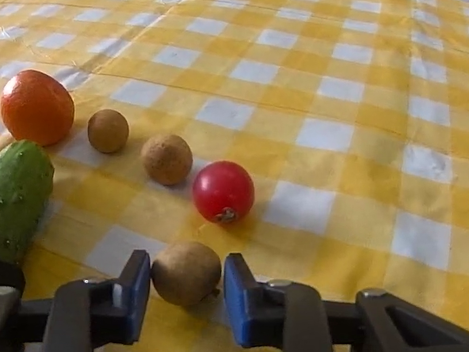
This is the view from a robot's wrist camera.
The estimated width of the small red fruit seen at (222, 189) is 0.028 m.
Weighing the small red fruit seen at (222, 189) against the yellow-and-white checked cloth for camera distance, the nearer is the small red fruit.
